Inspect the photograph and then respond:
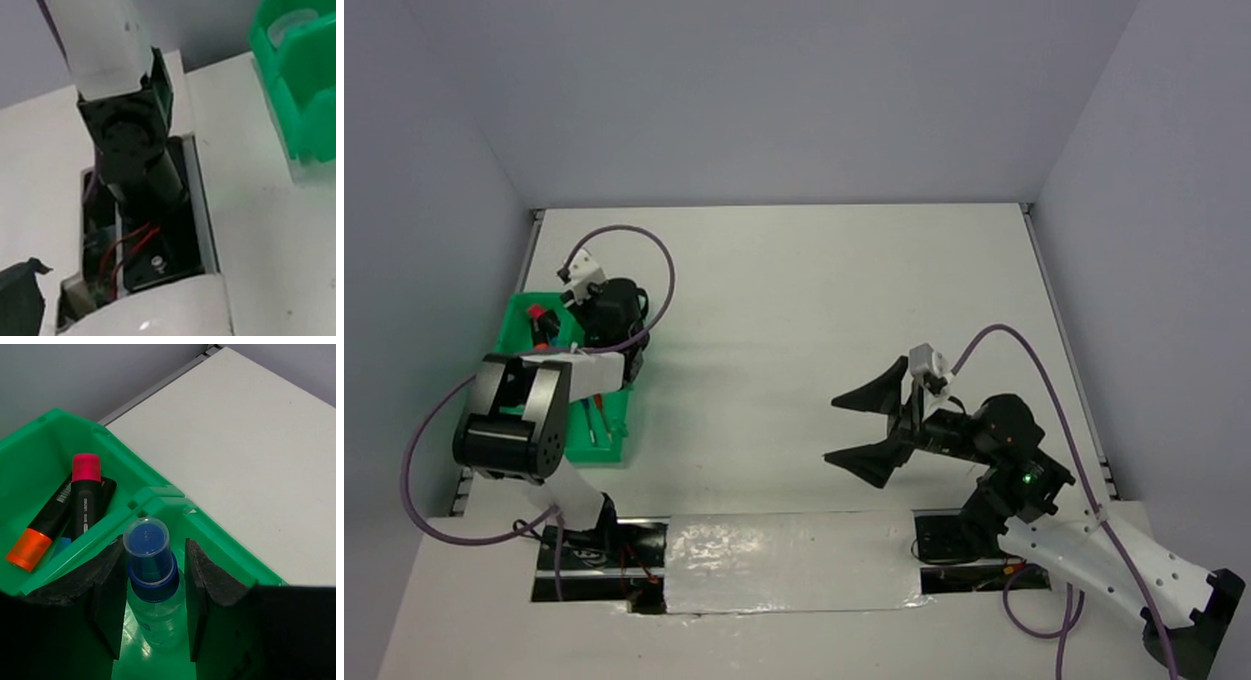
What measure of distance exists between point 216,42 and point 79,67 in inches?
14.73

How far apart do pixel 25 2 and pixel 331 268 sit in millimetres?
508

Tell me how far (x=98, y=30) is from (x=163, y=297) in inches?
8.43

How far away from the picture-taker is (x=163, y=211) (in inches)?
22.43

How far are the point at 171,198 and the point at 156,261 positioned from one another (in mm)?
62

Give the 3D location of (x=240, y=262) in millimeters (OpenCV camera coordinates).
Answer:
(61, 79, 512)

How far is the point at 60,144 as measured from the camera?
75.5cm

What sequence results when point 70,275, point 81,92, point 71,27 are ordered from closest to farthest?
point 71,27 < point 81,92 < point 70,275

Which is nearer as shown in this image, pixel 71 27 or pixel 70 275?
pixel 71 27

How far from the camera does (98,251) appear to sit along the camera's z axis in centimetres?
58.4

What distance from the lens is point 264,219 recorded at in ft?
1.77

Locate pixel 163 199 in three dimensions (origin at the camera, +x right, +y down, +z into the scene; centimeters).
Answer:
(-0.3, 2.9, 56.2)

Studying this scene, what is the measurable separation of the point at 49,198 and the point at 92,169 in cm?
5.4

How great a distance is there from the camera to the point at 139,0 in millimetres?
778

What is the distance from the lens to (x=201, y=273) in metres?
0.52

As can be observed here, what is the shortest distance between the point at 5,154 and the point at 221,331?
1.389 ft

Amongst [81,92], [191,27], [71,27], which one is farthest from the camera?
[191,27]

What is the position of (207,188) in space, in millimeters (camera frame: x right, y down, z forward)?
(39, 20, 599)

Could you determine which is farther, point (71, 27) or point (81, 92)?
point (81, 92)

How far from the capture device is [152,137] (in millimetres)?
508

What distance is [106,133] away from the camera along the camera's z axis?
498mm

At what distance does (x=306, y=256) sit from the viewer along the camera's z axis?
1.606 feet
